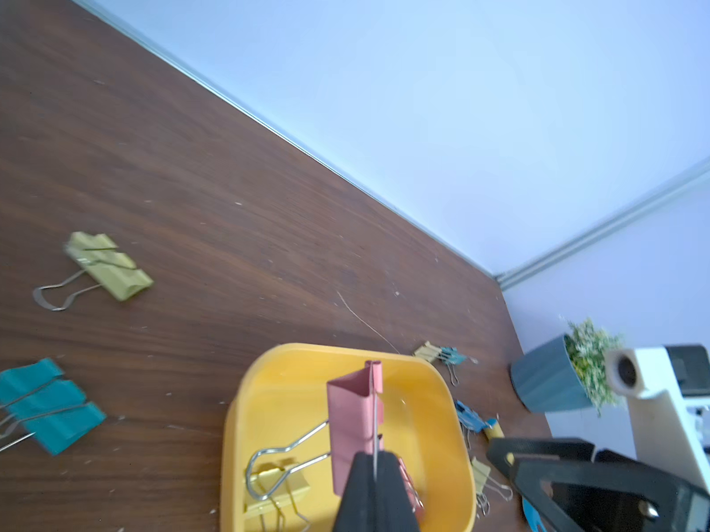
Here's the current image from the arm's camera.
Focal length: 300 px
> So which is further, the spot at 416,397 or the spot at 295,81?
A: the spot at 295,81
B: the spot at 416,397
A
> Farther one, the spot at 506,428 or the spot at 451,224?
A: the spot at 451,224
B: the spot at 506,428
A
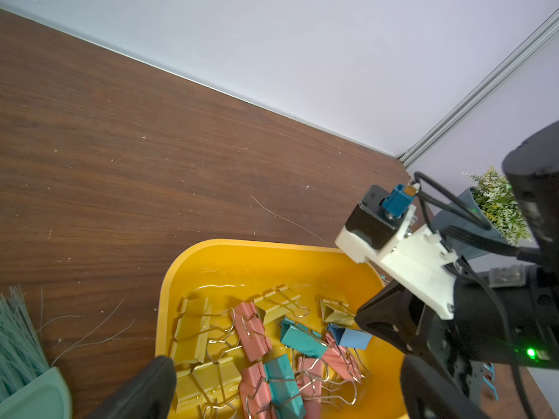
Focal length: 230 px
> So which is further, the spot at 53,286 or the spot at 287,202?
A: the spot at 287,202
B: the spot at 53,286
A
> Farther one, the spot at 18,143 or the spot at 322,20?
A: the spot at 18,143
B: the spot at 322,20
B
